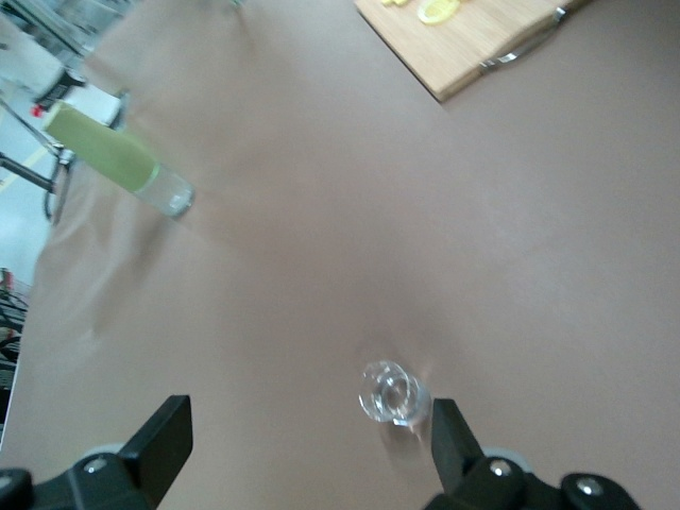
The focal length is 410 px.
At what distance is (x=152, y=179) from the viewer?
67.5cm

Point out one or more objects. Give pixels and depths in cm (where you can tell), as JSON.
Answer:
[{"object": "tall bottle", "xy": [120, 162], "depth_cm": 63.3}, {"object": "small clear glass", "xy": [393, 392]}, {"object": "wooden cutting board", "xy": [446, 48], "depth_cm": 55.6}]

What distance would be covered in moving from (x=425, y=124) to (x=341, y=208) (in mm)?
155

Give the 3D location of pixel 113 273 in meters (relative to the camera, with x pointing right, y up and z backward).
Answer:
(-0.428, -0.031, -0.761)

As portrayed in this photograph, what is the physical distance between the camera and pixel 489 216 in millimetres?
434

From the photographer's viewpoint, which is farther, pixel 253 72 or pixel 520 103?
pixel 253 72

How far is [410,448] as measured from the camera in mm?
370

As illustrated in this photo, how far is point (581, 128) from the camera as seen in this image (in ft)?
1.40

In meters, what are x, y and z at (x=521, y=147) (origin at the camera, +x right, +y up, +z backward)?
(0.197, 0.121, -0.451)

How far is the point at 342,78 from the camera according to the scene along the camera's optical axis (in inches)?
26.55

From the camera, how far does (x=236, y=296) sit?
572 mm

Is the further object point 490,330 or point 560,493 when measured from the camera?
point 490,330

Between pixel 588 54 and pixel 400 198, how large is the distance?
0.26 m

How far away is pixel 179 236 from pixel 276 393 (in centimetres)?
37.0

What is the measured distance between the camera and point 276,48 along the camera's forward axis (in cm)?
83.1

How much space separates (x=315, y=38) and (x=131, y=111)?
0.59 metres

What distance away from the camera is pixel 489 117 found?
49.1 centimetres

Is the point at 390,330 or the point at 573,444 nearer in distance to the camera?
the point at 573,444
